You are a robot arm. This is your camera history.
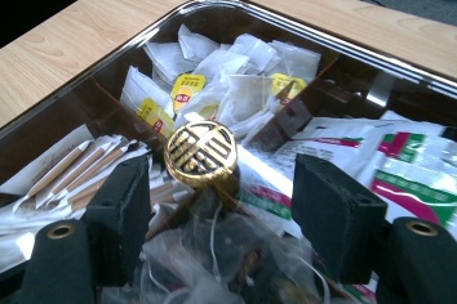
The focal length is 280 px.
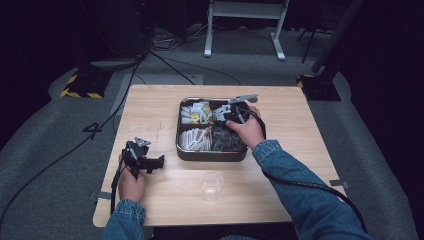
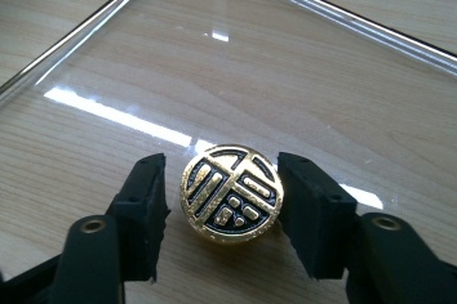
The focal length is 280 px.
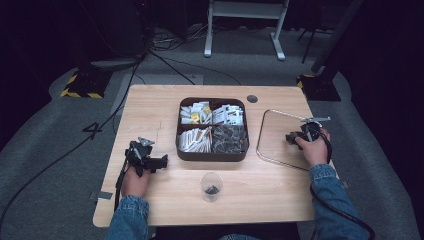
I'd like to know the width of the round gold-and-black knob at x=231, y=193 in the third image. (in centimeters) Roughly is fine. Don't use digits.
Three centimetres.

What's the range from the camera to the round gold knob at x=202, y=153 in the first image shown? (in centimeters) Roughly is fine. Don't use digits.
Thirteen centimetres.

